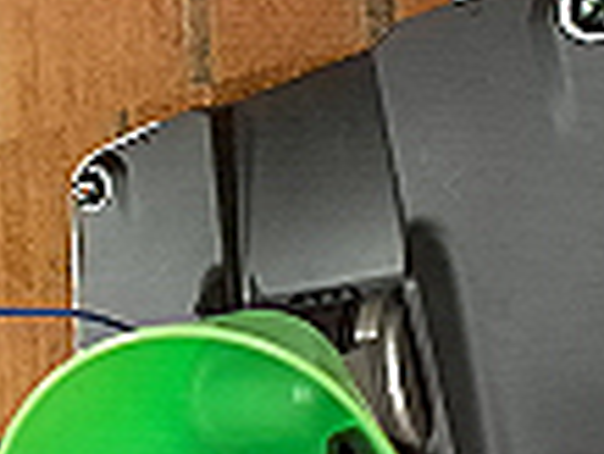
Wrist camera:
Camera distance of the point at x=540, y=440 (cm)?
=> 35.8 centimeters
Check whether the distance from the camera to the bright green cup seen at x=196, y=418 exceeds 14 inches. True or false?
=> false
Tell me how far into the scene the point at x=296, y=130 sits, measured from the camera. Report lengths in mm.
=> 533 millimeters
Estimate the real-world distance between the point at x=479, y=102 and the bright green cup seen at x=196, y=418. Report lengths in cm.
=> 34.2 centimeters
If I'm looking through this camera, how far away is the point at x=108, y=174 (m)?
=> 0.584 meters
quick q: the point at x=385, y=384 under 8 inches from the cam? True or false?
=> false
